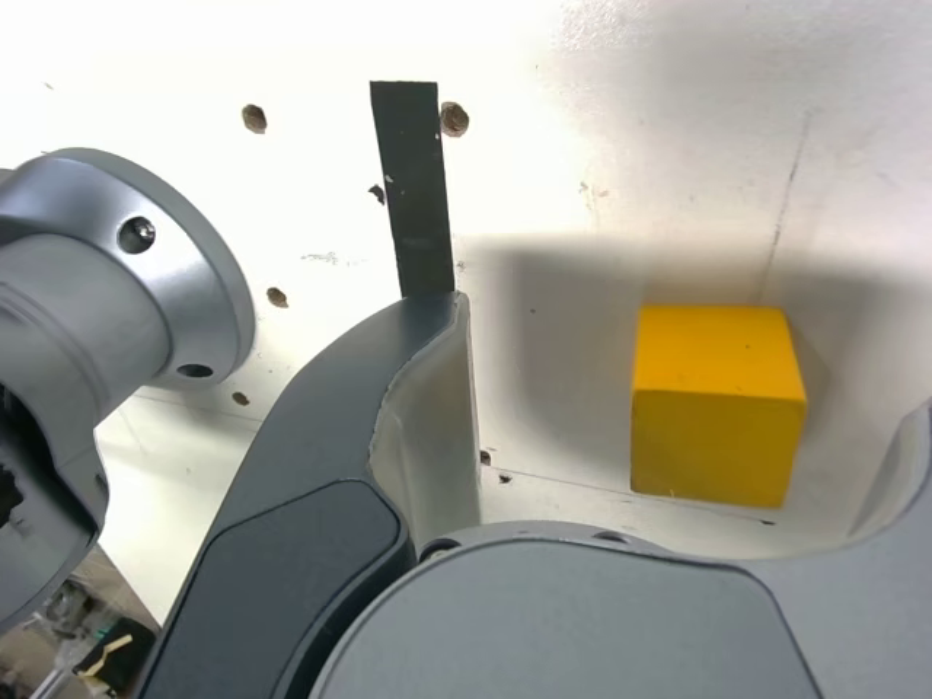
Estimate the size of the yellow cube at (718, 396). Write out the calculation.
Actual span ≈ 5.5 cm
Edge pixels: (715, 501), (722, 306)
Span in pixels = √((722 - 715)² + (501 - 306)²) = 195 px
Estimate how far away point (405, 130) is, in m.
0.161
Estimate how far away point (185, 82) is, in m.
0.172
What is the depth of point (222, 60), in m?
0.165
